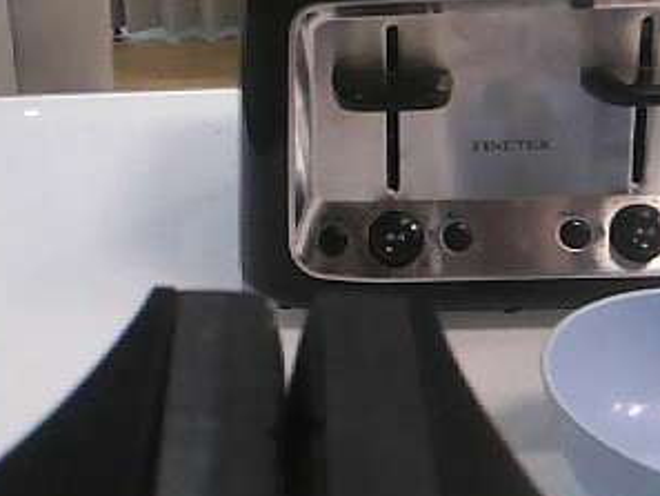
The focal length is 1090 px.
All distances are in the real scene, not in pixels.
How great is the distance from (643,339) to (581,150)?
0.349ft

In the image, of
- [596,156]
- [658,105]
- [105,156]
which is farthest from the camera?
[105,156]

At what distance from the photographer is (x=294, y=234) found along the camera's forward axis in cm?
52.9

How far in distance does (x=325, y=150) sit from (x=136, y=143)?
1.087ft

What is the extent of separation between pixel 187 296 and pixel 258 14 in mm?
400

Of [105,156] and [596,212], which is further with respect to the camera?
[105,156]

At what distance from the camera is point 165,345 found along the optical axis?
104mm

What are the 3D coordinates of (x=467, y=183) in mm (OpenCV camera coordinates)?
(66, -31, 526)

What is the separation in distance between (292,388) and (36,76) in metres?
1.611

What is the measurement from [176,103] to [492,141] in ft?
1.458

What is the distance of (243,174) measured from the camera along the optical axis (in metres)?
0.530

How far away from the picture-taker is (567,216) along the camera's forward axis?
52.9cm

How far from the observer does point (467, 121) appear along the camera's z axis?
511 millimetres

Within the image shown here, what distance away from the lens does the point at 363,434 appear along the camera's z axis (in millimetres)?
93

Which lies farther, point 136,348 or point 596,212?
point 596,212

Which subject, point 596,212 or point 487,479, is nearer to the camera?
point 487,479

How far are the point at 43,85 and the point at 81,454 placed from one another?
1.628 metres

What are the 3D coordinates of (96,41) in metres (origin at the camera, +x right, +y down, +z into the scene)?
(-0.352, -0.311, 1.611)

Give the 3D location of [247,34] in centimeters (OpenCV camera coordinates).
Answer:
(-3.8, -10.0, 50.2)

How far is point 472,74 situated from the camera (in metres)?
0.502

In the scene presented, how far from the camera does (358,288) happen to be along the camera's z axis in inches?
21.08

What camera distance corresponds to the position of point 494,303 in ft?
1.776

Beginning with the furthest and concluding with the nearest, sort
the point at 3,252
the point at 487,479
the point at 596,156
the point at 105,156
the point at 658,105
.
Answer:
the point at 105,156, the point at 3,252, the point at 596,156, the point at 658,105, the point at 487,479
